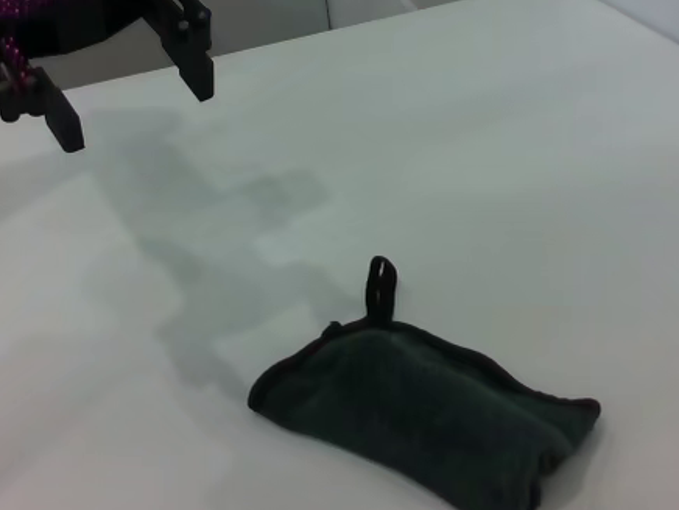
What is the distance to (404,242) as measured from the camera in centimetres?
53.5

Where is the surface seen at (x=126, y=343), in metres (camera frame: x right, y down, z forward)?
(-0.109, 0.046, 0.489)

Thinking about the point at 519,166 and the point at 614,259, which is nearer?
the point at 614,259

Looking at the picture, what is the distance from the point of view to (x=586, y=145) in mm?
599

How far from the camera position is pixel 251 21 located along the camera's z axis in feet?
6.588

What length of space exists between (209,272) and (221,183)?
3.70 inches

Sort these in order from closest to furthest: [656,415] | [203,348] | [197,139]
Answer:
1. [656,415]
2. [203,348]
3. [197,139]

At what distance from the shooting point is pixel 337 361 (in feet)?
1.483

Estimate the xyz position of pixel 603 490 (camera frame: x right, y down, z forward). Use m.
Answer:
(0.107, 0.095, 0.385)

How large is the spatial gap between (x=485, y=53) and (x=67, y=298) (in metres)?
0.372

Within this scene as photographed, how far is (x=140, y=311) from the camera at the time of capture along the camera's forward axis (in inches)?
20.05

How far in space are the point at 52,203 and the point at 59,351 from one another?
15.1cm

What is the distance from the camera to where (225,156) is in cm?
63.6

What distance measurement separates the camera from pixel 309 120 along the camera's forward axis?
664mm

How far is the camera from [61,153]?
2.167ft

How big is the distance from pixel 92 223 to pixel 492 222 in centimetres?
24.5

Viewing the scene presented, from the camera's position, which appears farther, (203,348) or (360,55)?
(360,55)

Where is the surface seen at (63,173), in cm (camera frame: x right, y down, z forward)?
(-18.6, -5.5, 63.8)

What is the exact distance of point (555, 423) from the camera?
16.15 inches

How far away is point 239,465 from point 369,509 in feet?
0.208

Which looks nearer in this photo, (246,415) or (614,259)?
(246,415)

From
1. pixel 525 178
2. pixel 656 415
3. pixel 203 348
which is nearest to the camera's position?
pixel 656 415

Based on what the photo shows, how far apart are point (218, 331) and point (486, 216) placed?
6.73 inches
